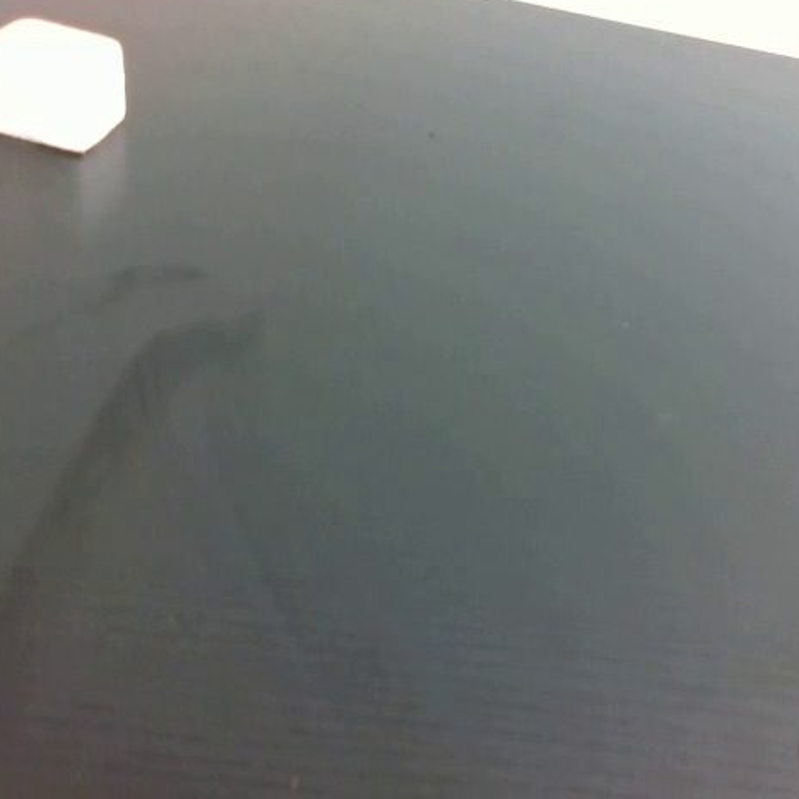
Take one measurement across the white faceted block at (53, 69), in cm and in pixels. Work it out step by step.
True size ≈ 4.2 cm
Endpoints: (35, 141), (64, 27)
Size in pixels = sqrt((64 - 35)^2 + (141 - 27)^2) = 118 px
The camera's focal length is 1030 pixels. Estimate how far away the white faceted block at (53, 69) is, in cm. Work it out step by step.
Depth = focal length * true size / size in pixels = 1030 * 4.2 / 118 = 36.7 cm
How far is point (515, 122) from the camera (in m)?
0.460
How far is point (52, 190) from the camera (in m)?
0.345
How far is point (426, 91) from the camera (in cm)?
46.4
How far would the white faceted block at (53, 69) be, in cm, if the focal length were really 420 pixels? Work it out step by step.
Depth = focal length * true size / size in pixels = 420 * 4.2 / 118 = 14.9 cm
